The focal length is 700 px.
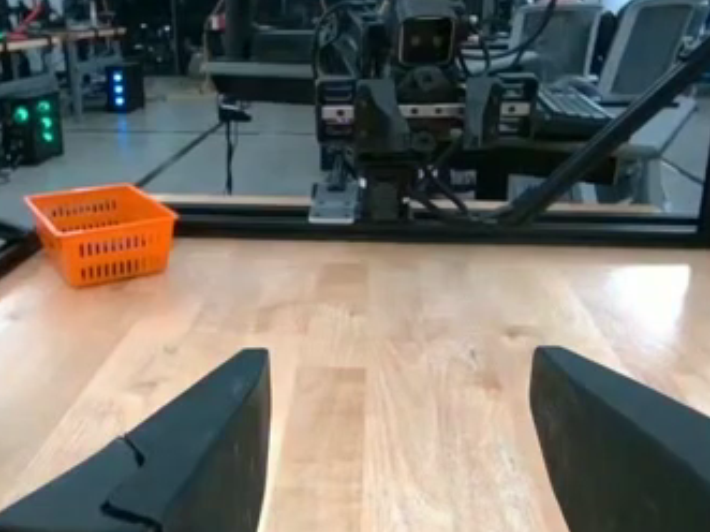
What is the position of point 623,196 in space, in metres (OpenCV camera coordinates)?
(0.372, -0.097, 0.974)

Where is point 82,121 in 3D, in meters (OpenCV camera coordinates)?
(-2.124, -1.127, 5.310)

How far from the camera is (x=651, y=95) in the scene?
731 mm

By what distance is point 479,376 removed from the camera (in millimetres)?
495

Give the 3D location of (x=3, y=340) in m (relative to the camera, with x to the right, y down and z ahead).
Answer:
(-0.271, 0.057, 0.526)

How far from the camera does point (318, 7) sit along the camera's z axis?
4.188ft

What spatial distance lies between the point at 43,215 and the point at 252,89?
2.160ft

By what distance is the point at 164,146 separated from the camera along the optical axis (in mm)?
4754

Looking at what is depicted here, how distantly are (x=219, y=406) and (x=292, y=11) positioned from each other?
1.259m

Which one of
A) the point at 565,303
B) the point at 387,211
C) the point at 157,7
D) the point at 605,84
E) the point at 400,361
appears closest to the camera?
the point at 400,361

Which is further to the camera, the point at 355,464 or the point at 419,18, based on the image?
the point at 419,18

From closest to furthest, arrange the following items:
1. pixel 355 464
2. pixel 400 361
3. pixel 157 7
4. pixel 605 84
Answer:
pixel 355 464 → pixel 400 361 → pixel 605 84 → pixel 157 7

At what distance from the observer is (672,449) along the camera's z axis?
7.1cm

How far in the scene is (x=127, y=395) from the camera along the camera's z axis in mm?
458

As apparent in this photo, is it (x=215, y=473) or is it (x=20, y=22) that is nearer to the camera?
(x=215, y=473)

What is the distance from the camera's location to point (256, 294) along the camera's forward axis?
2.051 ft

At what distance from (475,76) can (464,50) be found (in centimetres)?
6.1

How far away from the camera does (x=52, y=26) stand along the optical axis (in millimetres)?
4833

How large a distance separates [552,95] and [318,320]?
0.791 metres

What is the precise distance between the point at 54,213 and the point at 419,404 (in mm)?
461

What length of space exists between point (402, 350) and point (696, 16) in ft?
5.320

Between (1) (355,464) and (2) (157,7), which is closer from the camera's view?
(1) (355,464)

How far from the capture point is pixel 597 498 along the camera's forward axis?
0.282 ft
